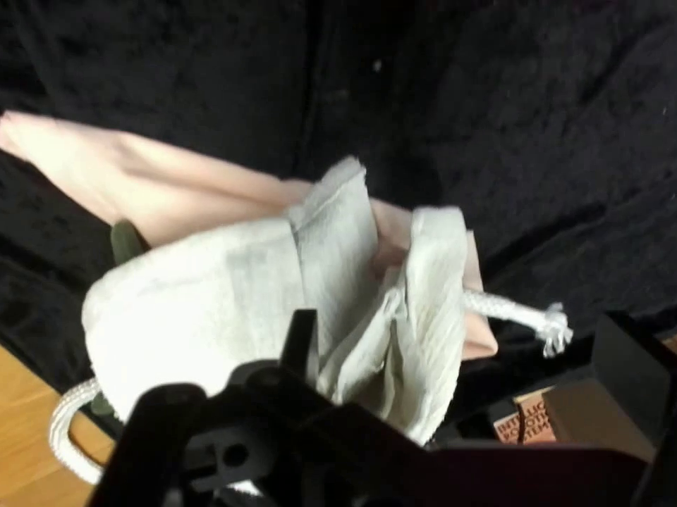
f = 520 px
Query: Find the distance between the peach cloth at (x=139, y=176) and the camera.
Result: 30.7 cm
Query: depth from camera for the surface at (x=615, y=117)
Result: 33.6 cm
Query: Camera-to-surface at (x=219, y=353) range?
Result: 29.6 cm
